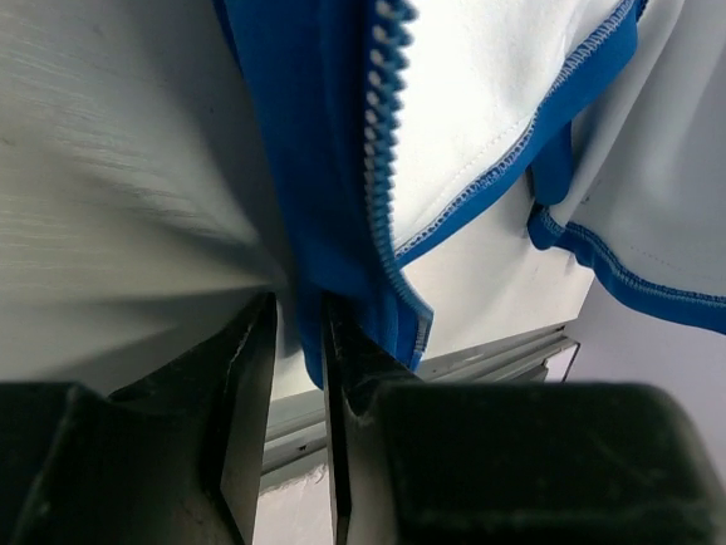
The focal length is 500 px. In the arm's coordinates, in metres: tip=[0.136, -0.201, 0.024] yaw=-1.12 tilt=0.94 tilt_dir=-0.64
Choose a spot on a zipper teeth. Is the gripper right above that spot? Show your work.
Zipper teeth: pixel (392, 11)
Going straight down, the gripper lands at: (293, 303)
Offset right in the image ≈ -0.012 m, ignoring height (the point only appears right of the landing spot because of the viewpoint)
Offset up in the image ≈ 0.083 m
Image right, in the arm's axes = (cos(yaw), sin(yaw)) = (cos(-1.12), sin(-1.12)) = (0.436, -0.900)
Image up, in the arm's axes = (-sin(yaw), cos(yaw)) = (0.900, 0.436)
Move = offset right × image right + offset up × image up = -0.012 × (0.436, -0.900) + 0.083 × (0.900, 0.436) = (0.069, 0.047) m
Goal = tip + move = (0.136, -0.201) + (0.069, 0.047) = (0.205, -0.154) m
Distance to move = √(0.069² + 0.047²) = 0.083 m
Lined up (within 0.02 m)? 0.083 ≥ 0.02, so no
